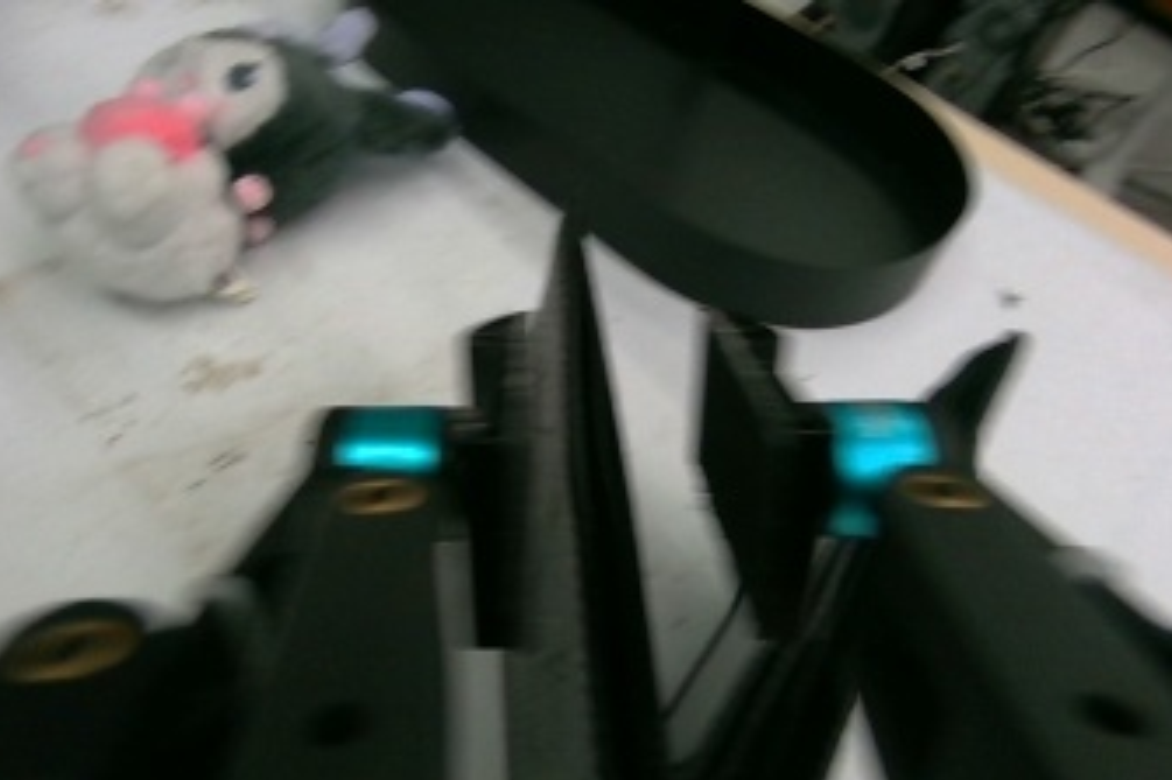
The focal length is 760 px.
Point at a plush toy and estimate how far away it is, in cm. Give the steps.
Location: (204, 159)
Endpoints: (67, 262), (343, 85)
Size in pixels = √((343 − 67)² + (262 − 85)²) = 328 px
Actual size ≈ 9.7 cm
Depth = focal length × actual size ÷ size in pixels = 760 × 9.7 ÷ 328 = 22.5 cm
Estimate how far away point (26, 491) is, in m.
0.190
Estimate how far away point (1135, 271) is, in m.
0.315
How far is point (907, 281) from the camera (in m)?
0.262
